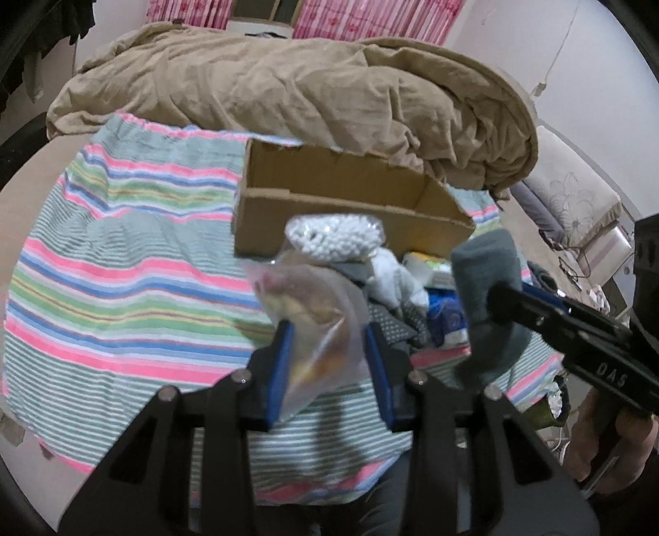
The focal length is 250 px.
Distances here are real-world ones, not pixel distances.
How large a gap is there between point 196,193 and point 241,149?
99 millimetres

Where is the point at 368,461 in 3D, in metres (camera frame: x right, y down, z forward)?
(0.029, 0.139, 0.140)

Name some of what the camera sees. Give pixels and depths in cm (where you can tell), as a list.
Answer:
- crumpled tan blanket [288,90]: 35.7 cm
- open empty cardboard box [342,206]: 19.3 cm
- clear plastic bag [316,313]
- chair [577,198]
- striped towel [122,268]: 17.4 cm

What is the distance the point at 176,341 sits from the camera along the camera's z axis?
14.2 centimetres

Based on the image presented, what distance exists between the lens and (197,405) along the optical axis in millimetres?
66

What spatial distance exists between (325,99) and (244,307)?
1.210 ft

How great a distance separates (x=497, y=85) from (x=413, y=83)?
7.45 inches

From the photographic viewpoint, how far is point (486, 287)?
0.437 ft

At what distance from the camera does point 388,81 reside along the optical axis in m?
0.372

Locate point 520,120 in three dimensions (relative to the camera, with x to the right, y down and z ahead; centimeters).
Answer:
(43.0, -32.8, 36.5)

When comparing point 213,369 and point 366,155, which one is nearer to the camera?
point 213,369

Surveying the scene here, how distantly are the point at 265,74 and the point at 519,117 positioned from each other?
0.542 m

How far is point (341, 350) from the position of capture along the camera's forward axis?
0.362 feet

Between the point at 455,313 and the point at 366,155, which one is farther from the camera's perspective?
the point at 366,155

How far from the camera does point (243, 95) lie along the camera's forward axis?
0.344 metres

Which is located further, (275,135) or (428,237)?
(275,135)

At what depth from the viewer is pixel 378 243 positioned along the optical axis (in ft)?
0.586

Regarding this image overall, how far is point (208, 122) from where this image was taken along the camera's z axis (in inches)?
13.66
